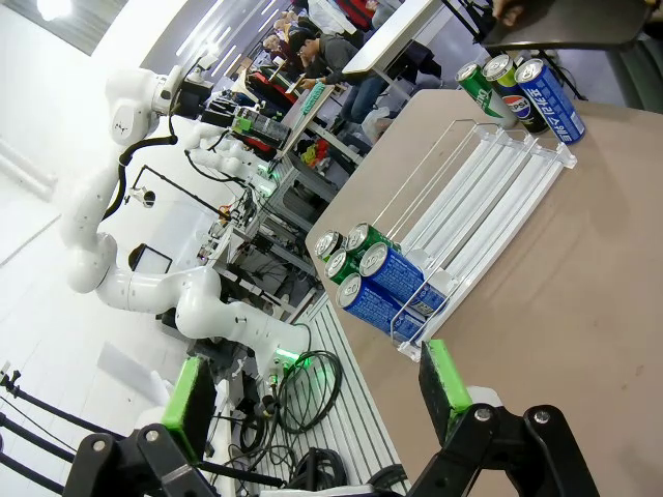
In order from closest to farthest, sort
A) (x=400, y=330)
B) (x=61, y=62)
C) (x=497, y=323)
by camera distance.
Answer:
(x=497, y=323)
(x=400, y=330)
(x=61, y=62)

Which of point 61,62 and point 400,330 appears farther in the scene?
point 61,62

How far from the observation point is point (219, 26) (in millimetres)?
4180

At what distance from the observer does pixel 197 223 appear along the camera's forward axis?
9.003 feet

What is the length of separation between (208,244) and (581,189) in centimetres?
260.6

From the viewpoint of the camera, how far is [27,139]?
312.5cm

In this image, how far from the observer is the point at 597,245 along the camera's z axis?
36.7 cm

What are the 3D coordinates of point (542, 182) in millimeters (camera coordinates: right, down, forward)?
(304, -109, 478)

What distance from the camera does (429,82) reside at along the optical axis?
128.31 inches

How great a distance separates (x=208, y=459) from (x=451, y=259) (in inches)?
40.34

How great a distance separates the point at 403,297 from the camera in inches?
19.49

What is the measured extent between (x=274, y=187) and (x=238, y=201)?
0.423 m

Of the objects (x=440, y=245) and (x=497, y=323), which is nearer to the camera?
(x=497, y=323)

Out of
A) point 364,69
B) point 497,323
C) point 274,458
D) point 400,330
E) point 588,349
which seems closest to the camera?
point 588,349

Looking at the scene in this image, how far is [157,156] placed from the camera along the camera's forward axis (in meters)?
3.631

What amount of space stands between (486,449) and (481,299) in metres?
0.434

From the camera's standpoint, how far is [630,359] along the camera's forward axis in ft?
0.900

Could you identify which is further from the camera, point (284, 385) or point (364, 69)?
point (364, 69)

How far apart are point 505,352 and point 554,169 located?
27.3 cm

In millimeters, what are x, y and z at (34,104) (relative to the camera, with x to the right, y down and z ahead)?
(-3310, -1718, 2995)

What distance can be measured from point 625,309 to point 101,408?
305.4cm

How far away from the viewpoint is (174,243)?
2.592 meters

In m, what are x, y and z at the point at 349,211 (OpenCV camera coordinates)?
(0.048, -0.123, 0.997)
